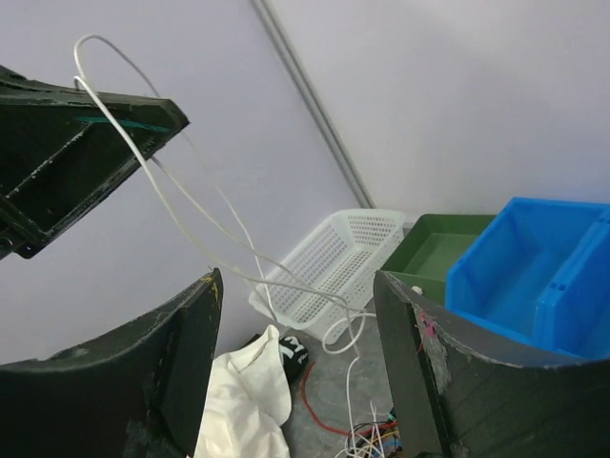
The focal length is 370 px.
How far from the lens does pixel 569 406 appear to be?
4.7 centimetres

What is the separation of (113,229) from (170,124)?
0.643m

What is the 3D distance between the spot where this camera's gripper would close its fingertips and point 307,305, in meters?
0.773

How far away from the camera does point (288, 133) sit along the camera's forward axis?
0.908 metres

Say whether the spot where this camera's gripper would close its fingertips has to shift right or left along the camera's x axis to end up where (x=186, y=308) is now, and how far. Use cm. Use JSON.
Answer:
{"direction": "left", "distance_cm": 3.1}

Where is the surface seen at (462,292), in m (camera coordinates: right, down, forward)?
(0.259, 0.101, 0.602)

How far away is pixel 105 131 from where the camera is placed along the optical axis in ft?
0.521

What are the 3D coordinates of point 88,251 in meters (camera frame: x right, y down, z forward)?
(-0.408, 0.041, 0.701)

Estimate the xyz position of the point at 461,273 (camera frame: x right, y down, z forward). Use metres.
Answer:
(0.255, 0.070, 0.596)

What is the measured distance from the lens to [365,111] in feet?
2.713

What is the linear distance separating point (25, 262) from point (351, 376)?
2.010ft

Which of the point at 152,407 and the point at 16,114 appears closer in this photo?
the point at 152,407

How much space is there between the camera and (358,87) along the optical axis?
0.793 metres

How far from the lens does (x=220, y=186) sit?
2.724ft

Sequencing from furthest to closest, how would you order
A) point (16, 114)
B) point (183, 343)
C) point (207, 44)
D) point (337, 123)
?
point (337, 123) > point (207, 44) > point (16, 114) > point (183, 343)

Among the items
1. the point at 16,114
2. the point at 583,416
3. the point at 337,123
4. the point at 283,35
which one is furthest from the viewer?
the point at 337,123

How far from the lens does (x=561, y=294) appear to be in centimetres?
46.1

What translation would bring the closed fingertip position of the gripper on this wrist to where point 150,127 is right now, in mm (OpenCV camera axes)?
(-64, -65, 10)

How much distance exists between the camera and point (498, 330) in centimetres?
52.9

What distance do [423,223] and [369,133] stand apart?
0.244 m

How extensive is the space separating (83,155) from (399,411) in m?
0.161

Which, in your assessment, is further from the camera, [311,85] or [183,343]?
[311,85]

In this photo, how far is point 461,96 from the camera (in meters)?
0.643

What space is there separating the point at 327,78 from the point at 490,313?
59.1 centimetres

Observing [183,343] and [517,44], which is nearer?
[183,343]

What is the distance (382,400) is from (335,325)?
175 millimetres

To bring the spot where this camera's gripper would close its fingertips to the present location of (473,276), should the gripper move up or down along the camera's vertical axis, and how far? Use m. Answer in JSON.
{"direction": "down", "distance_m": 0.056}
